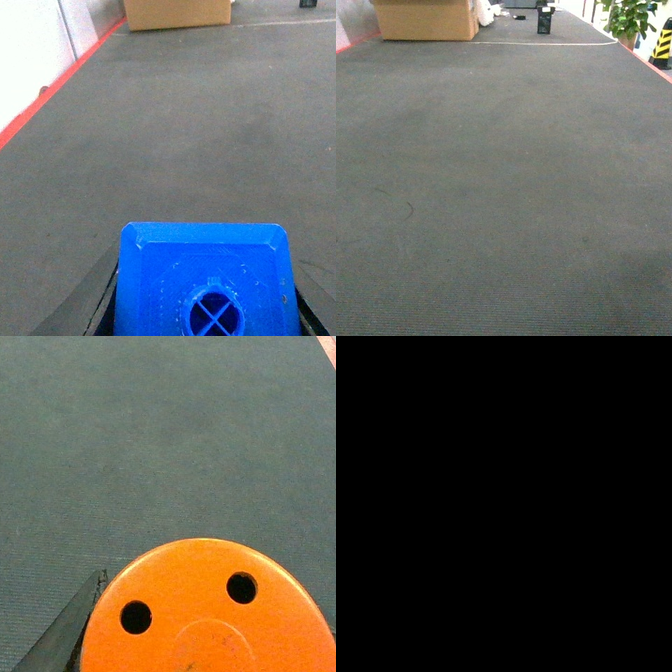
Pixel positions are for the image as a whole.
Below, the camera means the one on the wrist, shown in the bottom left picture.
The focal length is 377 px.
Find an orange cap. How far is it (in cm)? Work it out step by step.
Position in the image: (210, 621)
Endpoints: (90, 617), (323, 617)
Size in the image = 323 - 90 = 233 px
Actual size: about 4.3 cm
Depth = focal length * actual size / size in the image = 377 * 4.3 / 233 = 7.0 cm
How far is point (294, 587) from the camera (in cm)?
7.0
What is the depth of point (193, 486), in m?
0.34
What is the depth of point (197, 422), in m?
0.40
